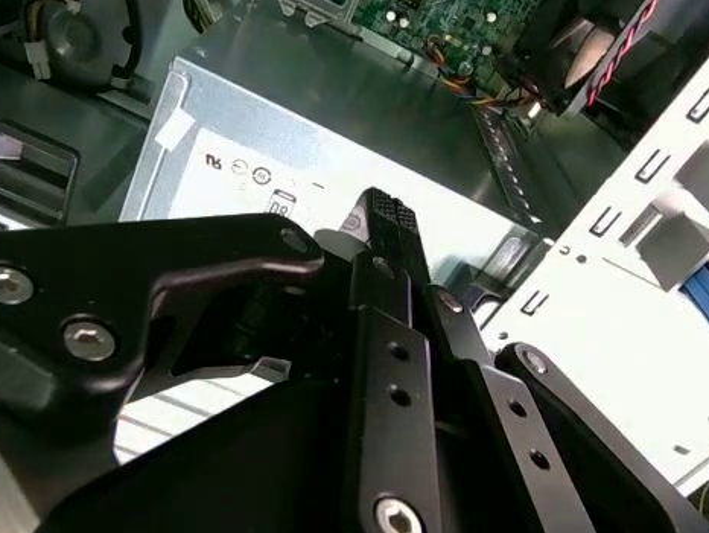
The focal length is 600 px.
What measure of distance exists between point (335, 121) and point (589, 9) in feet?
0.33

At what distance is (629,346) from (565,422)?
37.9 cm

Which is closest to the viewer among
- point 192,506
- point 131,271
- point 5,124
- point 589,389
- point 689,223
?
point 192,506

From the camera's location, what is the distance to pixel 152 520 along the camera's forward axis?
61 millimetres

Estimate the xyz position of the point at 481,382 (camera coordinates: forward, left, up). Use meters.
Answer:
(0.098, -0.020, -0.019)

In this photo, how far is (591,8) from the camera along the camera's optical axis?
0.21m

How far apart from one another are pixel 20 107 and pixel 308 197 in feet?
0.63

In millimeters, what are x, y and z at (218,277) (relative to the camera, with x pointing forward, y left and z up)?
(96, 22, -2)

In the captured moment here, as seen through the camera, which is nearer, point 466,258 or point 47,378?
point 47,378

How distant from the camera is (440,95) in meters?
0.31

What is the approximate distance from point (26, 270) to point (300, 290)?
4.8 cm

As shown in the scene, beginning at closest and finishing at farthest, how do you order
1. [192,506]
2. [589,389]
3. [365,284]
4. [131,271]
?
1. [192,506]
2. [131,271]
3. [365,284]
4. [589,389]

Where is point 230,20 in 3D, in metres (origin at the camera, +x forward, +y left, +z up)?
(0.244, 0.051, 0.101)

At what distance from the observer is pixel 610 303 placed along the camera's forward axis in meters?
0.43

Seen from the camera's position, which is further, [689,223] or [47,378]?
[689,223]

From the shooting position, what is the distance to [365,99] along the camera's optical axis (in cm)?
24.5

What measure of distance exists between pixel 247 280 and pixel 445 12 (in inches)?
9.95

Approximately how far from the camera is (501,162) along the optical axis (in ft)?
0.88

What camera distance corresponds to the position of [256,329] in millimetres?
109

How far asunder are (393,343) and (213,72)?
133 mm

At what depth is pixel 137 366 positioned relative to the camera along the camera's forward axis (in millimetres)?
72

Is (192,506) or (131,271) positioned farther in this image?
(131,271)

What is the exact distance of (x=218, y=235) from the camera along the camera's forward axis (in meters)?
0.10
